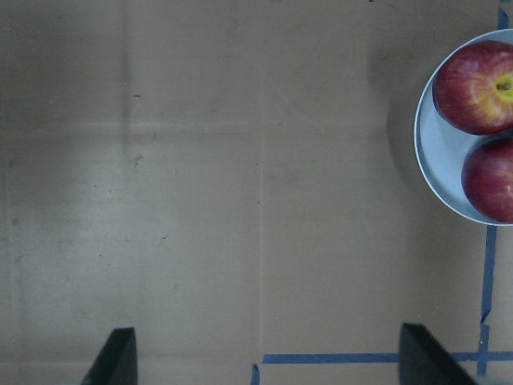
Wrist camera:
To centre the dark red apple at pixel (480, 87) in the frame, would a right or left pan of the camera help?
A. right B. left
A
Suppose a grasp at the current spot misses the dark red apple. Seen from the camera, which side of the empty grasp is the dark red apple on, left or right?
A. left B. right
B
